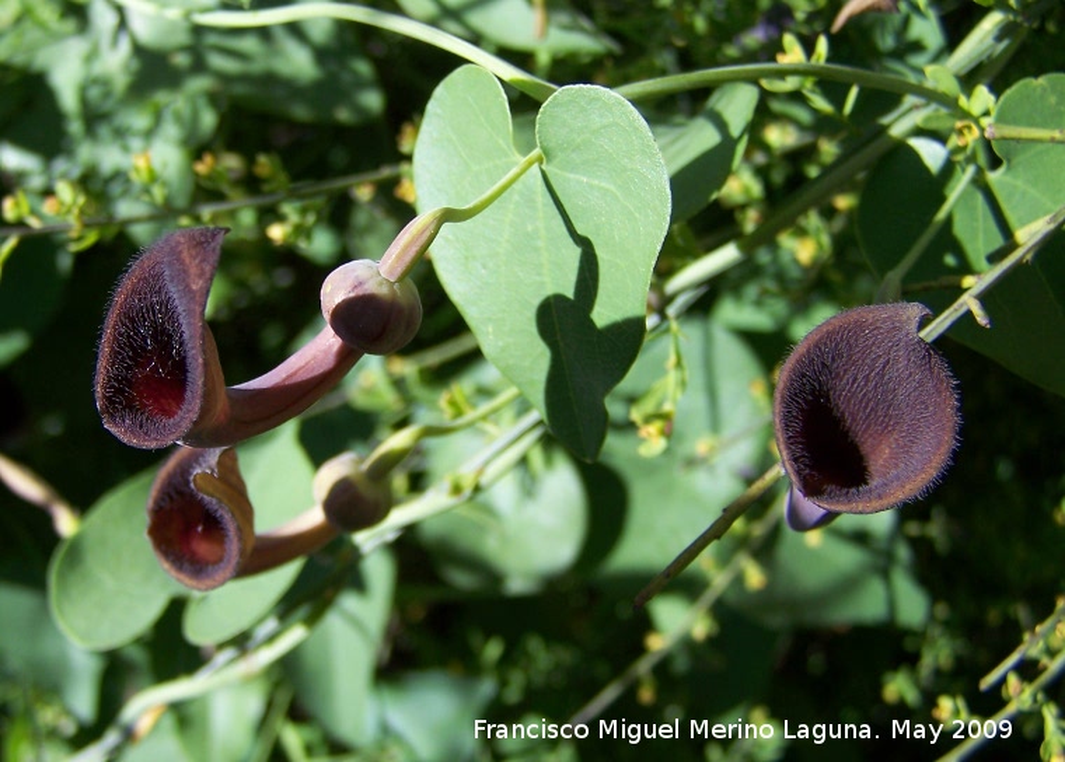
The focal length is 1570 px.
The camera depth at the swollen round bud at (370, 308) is 13.6 centimetres.
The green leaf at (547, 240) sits 15.4 centimetres from the camera.
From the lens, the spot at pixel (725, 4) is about 21.3 centimetres away.
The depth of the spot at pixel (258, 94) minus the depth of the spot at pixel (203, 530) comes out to 5.3 centimetres.
